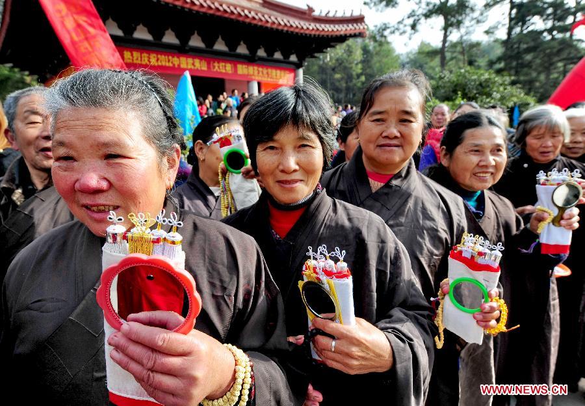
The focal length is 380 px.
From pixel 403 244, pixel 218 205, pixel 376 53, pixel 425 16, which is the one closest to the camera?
pixel 403 244

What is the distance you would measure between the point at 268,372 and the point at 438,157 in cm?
371

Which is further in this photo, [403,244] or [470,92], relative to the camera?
[470,92]

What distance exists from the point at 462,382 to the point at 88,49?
4.70 m

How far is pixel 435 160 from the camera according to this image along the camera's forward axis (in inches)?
167

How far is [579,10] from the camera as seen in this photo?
73.3ft

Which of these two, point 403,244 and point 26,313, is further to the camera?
point 403,244

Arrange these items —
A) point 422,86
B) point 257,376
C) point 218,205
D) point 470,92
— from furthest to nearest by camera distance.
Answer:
point 470,92 > point 218,205 > point 422,86 > point 257,376

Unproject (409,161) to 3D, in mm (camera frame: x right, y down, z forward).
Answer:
(688, -246, 2205)

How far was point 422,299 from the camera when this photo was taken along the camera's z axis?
1.57m

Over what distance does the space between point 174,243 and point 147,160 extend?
42 centimetres

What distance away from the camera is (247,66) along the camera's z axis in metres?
10.7

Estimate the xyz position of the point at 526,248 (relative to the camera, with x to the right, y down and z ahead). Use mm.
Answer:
(1539, 297, 2469)

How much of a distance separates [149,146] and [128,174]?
130 millimetres

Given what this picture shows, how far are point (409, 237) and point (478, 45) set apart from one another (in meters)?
36.0

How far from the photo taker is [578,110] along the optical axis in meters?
3.60

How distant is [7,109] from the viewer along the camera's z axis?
2631 millimetres

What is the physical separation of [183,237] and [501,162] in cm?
212

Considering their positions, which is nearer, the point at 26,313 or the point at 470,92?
the point at 26,313

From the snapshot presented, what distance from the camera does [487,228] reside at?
7.79ft

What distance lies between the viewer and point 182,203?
2.72 meters

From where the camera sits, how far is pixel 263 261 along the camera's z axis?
4.42 ft

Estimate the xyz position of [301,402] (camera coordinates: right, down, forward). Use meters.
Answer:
(0.03, 0.68, 1.29)
